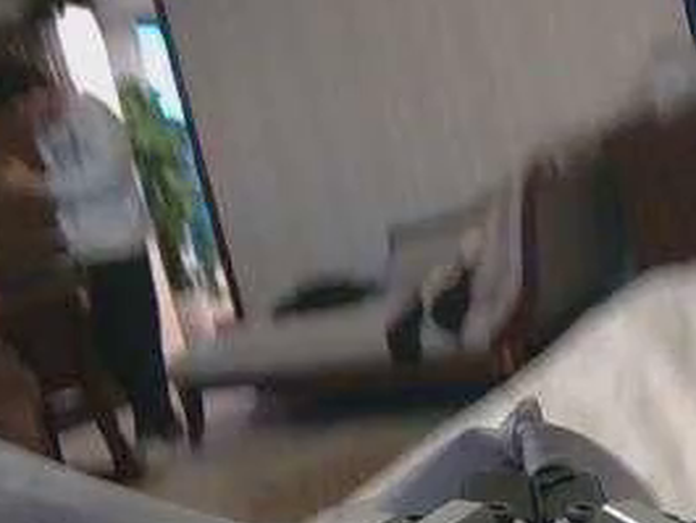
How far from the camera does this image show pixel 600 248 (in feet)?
11.431

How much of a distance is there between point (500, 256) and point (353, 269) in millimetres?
1320

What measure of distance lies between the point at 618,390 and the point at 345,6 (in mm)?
3379

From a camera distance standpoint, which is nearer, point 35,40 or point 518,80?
point 518,80

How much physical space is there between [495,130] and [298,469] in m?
1.505

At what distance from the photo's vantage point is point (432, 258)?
421.8cm

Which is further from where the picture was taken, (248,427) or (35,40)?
(35,40)

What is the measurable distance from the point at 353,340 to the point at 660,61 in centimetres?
143.2

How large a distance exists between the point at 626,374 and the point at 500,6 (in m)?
2.912

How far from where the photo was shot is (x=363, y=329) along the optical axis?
3.725m

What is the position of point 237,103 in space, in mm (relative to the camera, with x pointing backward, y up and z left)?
(-4745, 712, 484)

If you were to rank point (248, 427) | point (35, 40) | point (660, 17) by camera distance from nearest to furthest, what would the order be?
point (660, 17)
point (248, 427)
point (35, 40)

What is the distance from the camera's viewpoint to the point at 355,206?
448.7 centimetres

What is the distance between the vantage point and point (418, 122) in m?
4.209

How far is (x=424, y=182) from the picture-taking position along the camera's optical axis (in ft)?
13.976

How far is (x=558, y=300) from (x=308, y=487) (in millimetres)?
997

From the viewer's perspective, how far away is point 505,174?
401.9cm

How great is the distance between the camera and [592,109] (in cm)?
375.7

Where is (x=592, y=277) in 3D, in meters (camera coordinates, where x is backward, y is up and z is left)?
(-3.464, -0.055, -0.841)

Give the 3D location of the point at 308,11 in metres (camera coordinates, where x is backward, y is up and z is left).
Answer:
(-4.410, 1.059, 0.157)

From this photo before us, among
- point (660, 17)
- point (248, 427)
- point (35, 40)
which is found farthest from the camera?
point (35, 40)

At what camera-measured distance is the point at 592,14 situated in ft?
12.069
